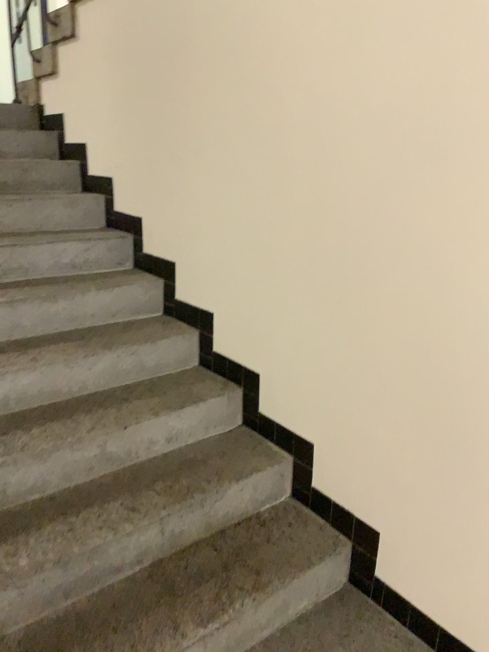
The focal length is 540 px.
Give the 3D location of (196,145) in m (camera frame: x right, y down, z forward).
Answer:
(-0.19, -0.68, 2.12)

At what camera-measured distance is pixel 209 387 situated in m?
2.14

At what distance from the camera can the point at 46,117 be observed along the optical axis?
3340mm

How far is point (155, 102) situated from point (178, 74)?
0.21m

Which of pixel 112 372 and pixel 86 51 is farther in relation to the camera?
pixel 86 51

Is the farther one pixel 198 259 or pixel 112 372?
pixel 198 259

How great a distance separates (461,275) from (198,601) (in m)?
1.13

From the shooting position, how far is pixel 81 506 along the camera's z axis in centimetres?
163

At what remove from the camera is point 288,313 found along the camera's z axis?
1.85 m

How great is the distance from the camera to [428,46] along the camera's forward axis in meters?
1.29

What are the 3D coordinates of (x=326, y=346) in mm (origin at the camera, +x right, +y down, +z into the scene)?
(264, 88, 1733)

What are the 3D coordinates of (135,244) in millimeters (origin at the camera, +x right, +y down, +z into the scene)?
(-532, -365, 2660)

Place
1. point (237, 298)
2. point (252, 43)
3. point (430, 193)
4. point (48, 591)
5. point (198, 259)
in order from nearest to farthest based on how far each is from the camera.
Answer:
point (430, 193), point (48, 591), point (252, 43), point (237, 298), point (198, 259)

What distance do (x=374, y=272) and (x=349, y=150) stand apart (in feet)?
1.16

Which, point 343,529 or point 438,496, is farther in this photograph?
point 343,529

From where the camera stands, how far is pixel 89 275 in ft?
8.05

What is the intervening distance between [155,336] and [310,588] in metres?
1.10

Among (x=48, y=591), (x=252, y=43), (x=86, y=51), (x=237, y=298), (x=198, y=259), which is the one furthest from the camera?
(x=86, y=51)

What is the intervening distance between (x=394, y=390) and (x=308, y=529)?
2.05ft

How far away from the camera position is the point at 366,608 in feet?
5.53

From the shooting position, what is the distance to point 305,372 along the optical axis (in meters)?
1.83

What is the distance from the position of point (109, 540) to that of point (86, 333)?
0.95 meters

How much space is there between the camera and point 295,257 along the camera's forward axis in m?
1.78
